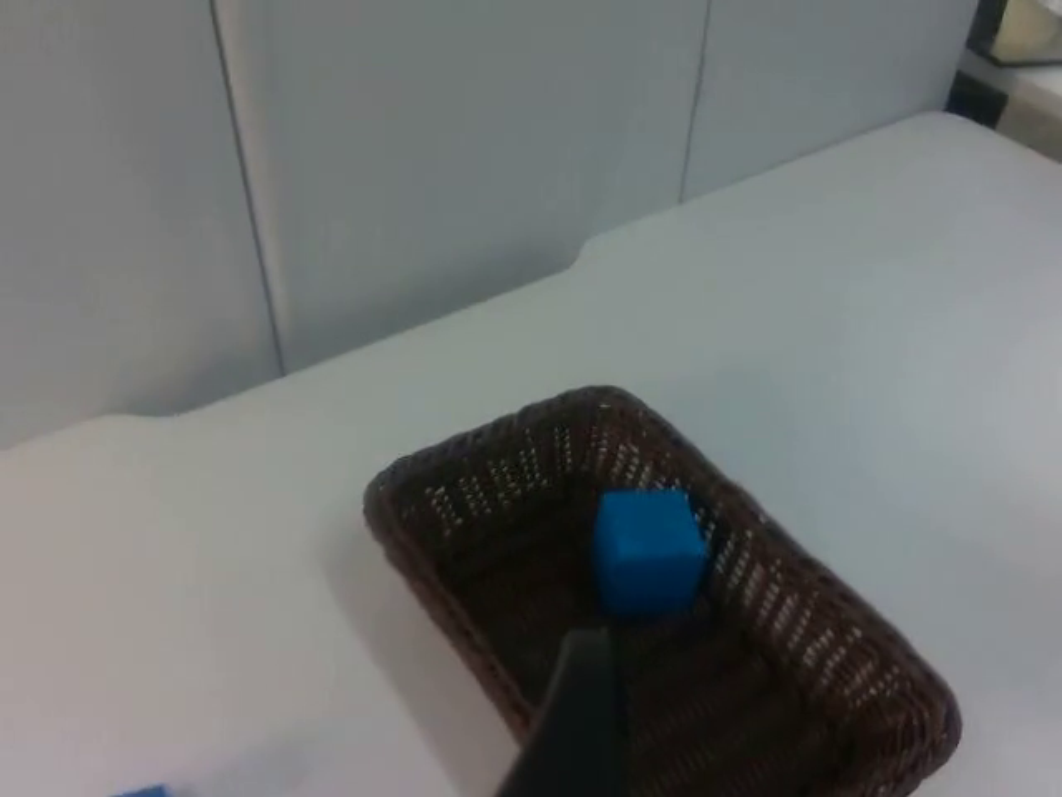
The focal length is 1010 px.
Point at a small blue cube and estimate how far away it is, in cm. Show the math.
Pixel: (651, 555)
Opposite edges: (647, 492), (651, 615)
Span in the image = sqrt((651 - 647)^2 + (615 - 492)^2) = 123 px
Actual span: about 7.0 cm
Depth = focal length * actual span / span in the image = 1010 * 7.0 / 123 = 57.5 cm
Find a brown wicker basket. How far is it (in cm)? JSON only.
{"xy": [780, 688], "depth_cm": 55.4}
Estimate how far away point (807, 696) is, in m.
0.548
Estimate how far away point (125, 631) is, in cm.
57.9
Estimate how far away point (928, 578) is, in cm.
62.8
